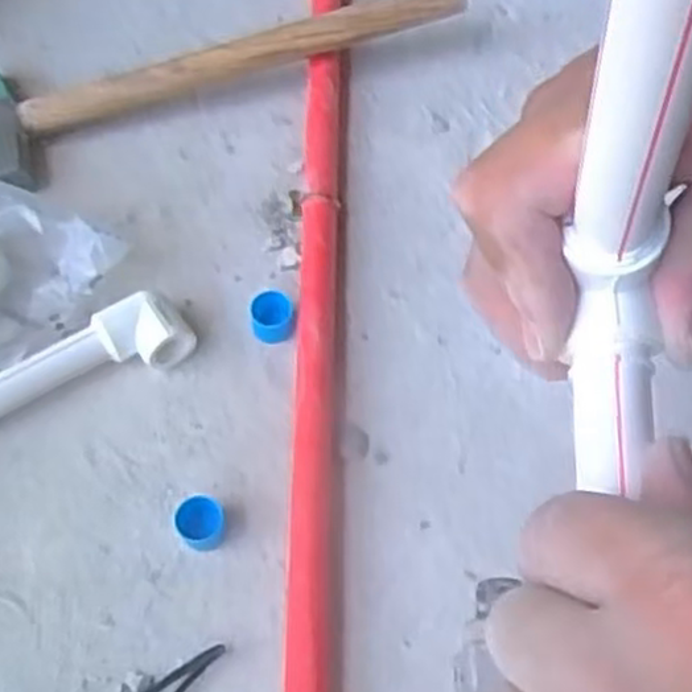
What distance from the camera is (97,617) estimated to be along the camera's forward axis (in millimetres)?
454

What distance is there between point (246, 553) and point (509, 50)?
15.47 inches

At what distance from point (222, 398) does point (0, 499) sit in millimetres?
123

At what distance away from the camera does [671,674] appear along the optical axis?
16.8 cm

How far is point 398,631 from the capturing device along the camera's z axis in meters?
0.452

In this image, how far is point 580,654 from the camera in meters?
0.182

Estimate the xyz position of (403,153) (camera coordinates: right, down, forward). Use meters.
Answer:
(0.036, -0.121, 0.601)

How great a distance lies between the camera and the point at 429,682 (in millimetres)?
440

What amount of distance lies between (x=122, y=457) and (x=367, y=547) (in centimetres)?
13.6

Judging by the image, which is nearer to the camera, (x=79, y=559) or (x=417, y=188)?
(x=79, y=559)

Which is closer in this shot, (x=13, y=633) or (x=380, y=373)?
(x=13, y=633)

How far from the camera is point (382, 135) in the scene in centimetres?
60.6

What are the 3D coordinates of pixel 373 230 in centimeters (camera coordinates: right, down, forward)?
(1.6, -6.8, 56.4)

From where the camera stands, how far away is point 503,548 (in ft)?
1.546

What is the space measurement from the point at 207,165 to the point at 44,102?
104mm

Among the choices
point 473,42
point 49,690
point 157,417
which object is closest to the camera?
point 49,690

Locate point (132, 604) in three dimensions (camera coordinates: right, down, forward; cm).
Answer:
(-10.3, 12.4, 45.8)

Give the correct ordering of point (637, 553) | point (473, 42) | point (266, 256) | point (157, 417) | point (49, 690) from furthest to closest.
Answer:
point (473, 42) → point (266, 256) → point (157, 417) → point (49, 690) → point (637, 553)

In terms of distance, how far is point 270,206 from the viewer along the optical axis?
0.576 meters

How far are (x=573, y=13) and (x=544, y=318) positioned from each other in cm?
51.3

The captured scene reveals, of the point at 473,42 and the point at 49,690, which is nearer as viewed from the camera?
the point at 49,690

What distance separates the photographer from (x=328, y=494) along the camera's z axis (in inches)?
18.83

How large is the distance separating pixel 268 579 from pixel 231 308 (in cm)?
16.0
